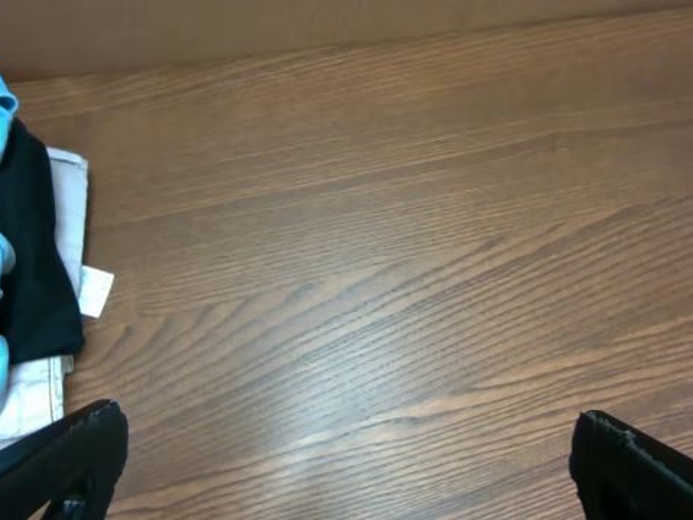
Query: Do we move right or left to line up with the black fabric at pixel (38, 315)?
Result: left
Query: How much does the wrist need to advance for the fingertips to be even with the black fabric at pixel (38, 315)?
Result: 7.1 in
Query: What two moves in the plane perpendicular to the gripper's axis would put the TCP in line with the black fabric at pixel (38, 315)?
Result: left: 7.9 in and down: 3.5 in
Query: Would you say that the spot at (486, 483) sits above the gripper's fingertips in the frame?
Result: no
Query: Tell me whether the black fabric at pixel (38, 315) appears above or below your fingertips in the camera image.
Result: above
